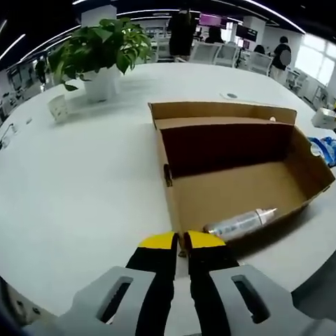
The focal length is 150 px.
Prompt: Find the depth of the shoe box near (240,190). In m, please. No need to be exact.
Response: 0.23 meters

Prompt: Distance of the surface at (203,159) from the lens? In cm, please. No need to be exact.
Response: 25 centimeters

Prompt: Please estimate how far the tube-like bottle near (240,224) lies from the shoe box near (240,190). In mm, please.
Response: 79 millimeters

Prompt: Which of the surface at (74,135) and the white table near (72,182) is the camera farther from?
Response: The surface at (74,135)

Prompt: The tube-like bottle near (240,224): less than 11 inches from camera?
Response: Yes

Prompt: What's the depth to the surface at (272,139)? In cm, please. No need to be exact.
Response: 24 centimeters

